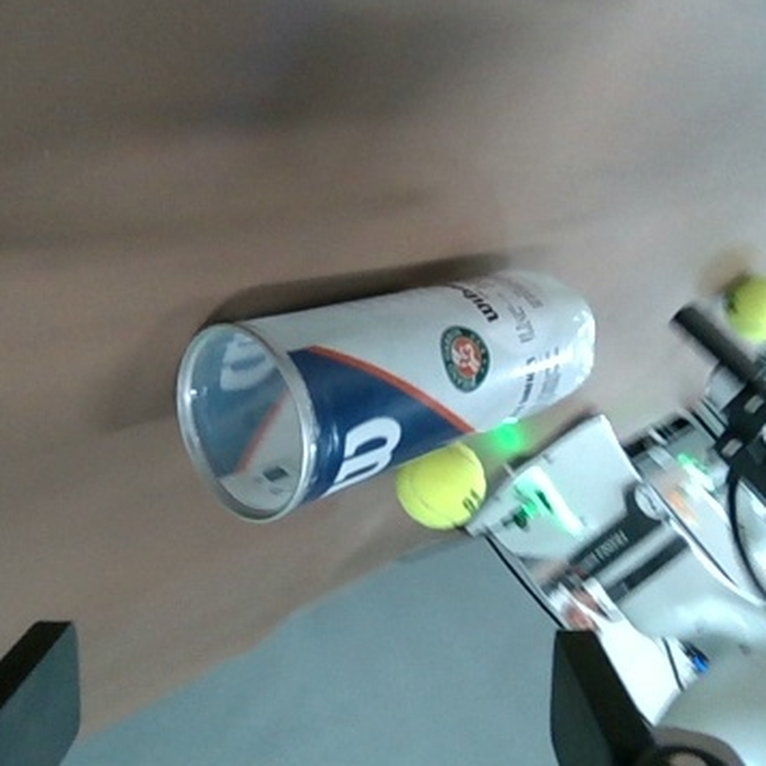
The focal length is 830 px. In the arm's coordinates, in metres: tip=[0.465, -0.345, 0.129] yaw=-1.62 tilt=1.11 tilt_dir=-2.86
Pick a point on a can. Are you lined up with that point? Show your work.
Can: pixel (381, 388)
Where the gripper would land if lowered vertically: (30, 211)
Offset right in the picture ≈ 0.076 m
Offset up in the picture ≈ -0.106 m
Picture right, in the arm's axes = (cos(yaw), sin(yaw)) = (cos(-1.62), sin(-1.62)) = (-0.049, -0.999)
Picture up, in the arm's axes = (-sin(yaw), cos(yaw)) = (0.999, -0.049)
Move = offset right * picture right + offset up * picture up = 0.076 * (-0.049, -0.999) + (-0.106) * (0.999, -0.049) = (-0.110, -0.071) m
New position = tip + move = (0.465, -0.345) + (-0.110, -0.071) = (0.355, -0.416) m
Length of the move = sqrt((-0.110)^2 + (-0.071)^2) = 0.131 m
Lined up (within 0.02 m)? 0.131 >= 0.02, so no
